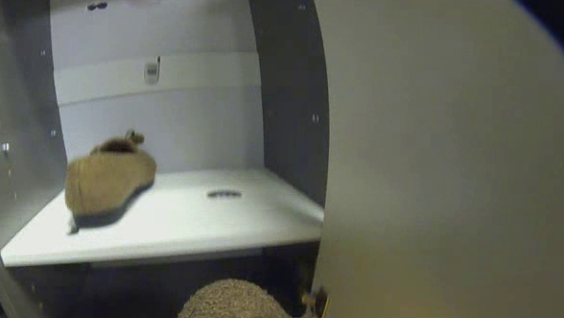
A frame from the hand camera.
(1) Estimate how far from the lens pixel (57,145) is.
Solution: 40.2 cm
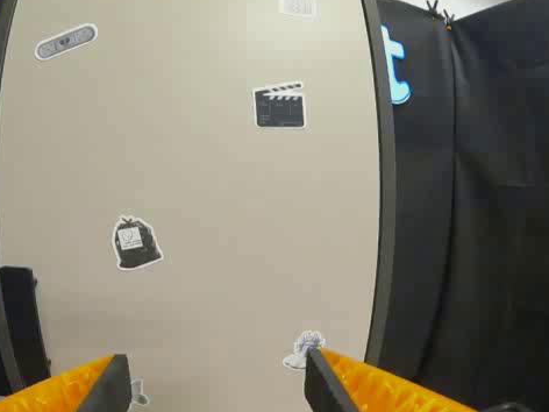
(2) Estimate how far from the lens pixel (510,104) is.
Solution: 76.1 cm
